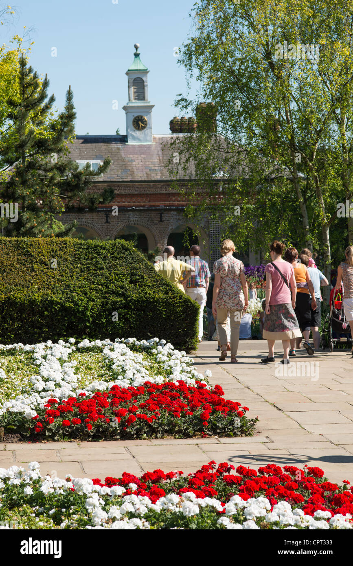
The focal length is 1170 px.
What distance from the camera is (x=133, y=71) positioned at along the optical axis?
217ft

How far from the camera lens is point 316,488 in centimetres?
676

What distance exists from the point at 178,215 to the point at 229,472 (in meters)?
48.8

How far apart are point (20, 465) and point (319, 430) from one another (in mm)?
3122

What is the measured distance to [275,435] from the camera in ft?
33.2

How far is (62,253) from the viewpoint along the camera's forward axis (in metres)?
20.1

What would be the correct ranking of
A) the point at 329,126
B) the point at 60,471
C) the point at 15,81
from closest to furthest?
1. the point at 60,471
2. the point at 329,126
3. the point at 15,81

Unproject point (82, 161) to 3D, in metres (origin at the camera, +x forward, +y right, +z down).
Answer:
(59.59, -4.80, -6.19)

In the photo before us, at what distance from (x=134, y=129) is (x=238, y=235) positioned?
107 ft

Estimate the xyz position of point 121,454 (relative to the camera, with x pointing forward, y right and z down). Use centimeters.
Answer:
(894, -42, 131)

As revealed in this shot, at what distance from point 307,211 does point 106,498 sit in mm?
30892

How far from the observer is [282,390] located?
13398 millimetres

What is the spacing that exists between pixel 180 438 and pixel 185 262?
38.2 feet

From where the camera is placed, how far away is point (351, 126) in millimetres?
30172

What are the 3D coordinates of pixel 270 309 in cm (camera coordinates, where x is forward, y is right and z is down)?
(1644, 133, 38)

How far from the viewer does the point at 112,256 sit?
1994cm

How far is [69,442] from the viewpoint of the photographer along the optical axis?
9.79 meters

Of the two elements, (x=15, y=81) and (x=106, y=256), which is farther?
(x=15, y=81)

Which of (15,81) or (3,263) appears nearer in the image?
(3,263)

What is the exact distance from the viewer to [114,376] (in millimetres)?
13477

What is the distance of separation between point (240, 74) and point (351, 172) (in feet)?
13.6

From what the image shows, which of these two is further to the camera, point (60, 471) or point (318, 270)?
point (318, 270)

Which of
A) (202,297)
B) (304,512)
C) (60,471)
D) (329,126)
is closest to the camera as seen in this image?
(304,512)
